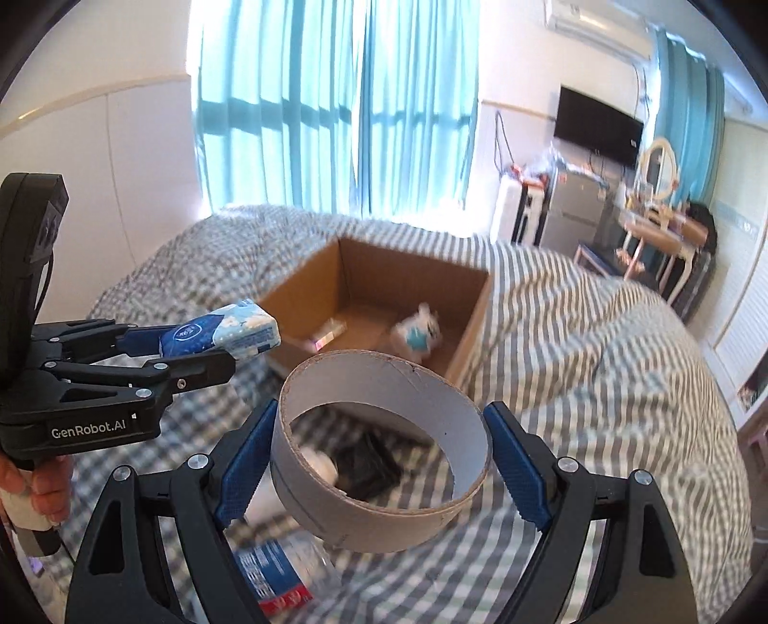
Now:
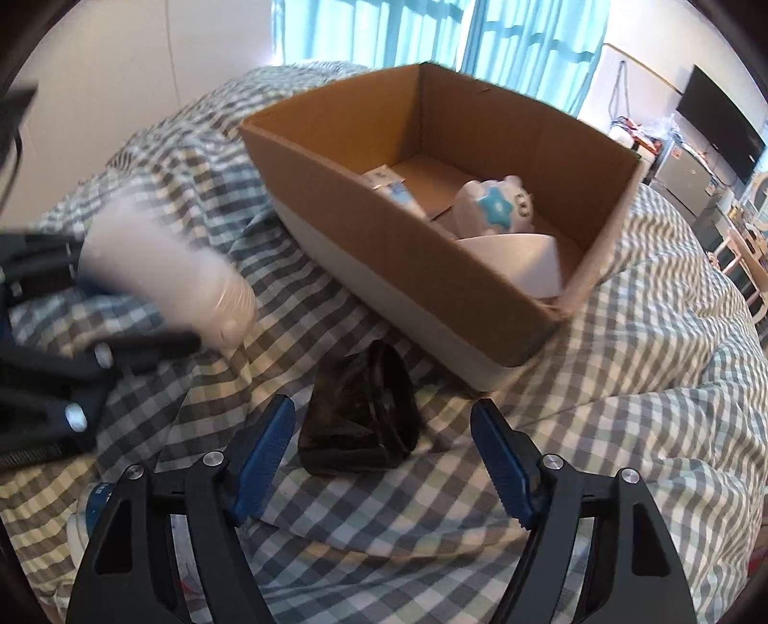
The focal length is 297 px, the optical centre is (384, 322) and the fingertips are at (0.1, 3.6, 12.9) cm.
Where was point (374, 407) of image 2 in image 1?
[376, 462]
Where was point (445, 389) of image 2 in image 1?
[406, 447]
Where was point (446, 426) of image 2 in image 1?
[414, 465]
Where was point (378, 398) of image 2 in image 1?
[376, 458]
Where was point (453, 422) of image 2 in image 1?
[418, 462]
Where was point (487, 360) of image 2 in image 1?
[418, 425]
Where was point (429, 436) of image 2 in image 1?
[407, 472]
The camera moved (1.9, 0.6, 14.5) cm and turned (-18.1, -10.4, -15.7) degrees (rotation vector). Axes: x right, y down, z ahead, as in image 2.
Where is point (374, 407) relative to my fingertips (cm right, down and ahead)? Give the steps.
Same point in image 1: (376, 462)
Lens distortion: too large to triangulate
Depth: about 12.4 cm
Right of the camera: about -0.4 cm
Down from the camera: about 3.7 cm
Offset = (right, down, depth) - fingertips = (-0.4, 3.7, 12.4) - (0.1, 3.6, 12.9) = (-0.5, 0.1, -0.5) cm
Between the fingers? yes
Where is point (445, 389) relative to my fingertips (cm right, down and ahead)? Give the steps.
Same point in image 1: (406, 447)
Lens distortion: too large to triangulate
Depth: about 17.5 cm
Right of the camera: about 3.7 cm
Down from the camera: about 4.1 cm
Offset = (right, down, depth) - fingertips = (3.7, 4.1, 17.5) - (0.1, 3.6, 12.9) = (3.6, 0.5, 4.6) cm
Between the fingers? no
